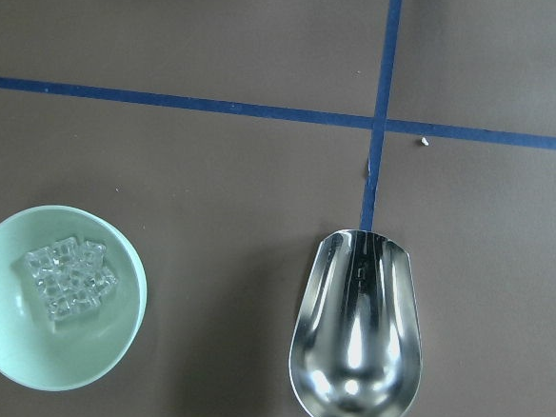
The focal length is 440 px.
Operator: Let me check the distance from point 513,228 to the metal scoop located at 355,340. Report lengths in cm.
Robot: The vector from point 513,228 to the metal scoop located at 355,340 has a length of 15.7 centimetres.
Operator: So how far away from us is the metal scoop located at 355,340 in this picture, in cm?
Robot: From where the picture was taken, the metal scoop located at 355,340 is about 33.7 centimetres away.
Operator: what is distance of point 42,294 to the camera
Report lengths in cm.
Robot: Relative to the camera, point 42,294 sits at a depth of 36.9 centimetres.
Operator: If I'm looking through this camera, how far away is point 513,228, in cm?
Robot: The camera sees point 513,228 at a depth of 35.4 centimetres.
